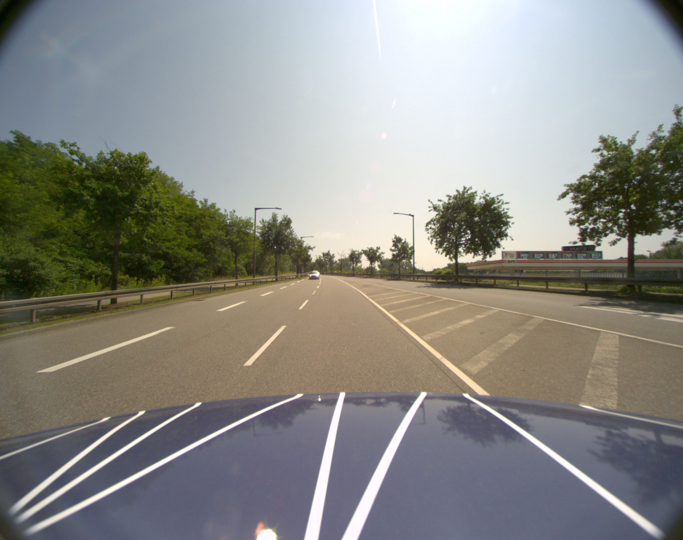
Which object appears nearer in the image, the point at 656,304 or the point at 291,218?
the point at 656,304

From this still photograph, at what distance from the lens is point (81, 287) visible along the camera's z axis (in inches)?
587

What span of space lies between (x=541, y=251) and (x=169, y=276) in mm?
40969

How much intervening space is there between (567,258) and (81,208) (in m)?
42.5

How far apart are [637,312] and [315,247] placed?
131ft

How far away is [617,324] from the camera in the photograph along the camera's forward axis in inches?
257

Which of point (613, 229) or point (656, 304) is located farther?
point (613, 229)

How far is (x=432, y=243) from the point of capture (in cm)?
2571

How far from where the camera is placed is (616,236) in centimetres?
1176

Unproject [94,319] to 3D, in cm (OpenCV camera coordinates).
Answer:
(-867, 163, 839)

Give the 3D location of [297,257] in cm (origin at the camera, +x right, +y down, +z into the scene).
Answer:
(-848, -281, 4457)

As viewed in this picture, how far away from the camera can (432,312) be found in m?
8.96

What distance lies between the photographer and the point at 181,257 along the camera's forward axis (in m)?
21.3

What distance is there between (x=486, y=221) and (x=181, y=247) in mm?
27289

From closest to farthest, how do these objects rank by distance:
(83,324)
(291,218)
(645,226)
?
(83,324), (645,226), (291,218)

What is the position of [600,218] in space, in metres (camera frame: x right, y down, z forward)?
(12.05, -2.54, 11.21)

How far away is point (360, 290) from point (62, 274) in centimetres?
1830

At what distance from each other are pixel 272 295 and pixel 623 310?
1676cm

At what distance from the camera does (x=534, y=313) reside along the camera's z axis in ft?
27.1

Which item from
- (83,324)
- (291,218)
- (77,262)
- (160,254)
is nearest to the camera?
(83,324)

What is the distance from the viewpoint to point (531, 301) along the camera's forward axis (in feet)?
36.4

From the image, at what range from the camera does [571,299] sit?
1142 cm

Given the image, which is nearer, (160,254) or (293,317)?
(293,317)
